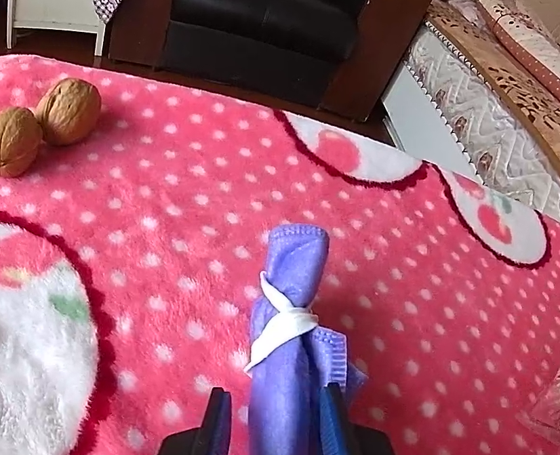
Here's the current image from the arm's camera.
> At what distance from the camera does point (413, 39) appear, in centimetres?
121.6 centimetres or so.
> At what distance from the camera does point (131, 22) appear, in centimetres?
112.0 centimetres or so.
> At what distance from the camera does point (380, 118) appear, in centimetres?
142.5 centimetres or so.
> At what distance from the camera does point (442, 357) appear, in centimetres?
18.9 centimetres or so.
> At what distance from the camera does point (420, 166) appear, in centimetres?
27.9 centimetres or so.
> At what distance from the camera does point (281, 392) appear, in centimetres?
11.5 centimetres or so.
